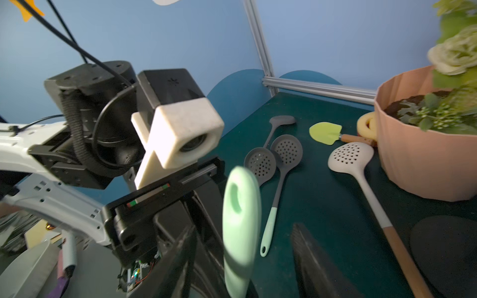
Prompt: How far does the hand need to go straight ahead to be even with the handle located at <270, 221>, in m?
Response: about 0.223 m

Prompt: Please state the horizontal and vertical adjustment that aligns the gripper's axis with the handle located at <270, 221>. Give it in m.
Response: right 0.077 m and down 0.266 m

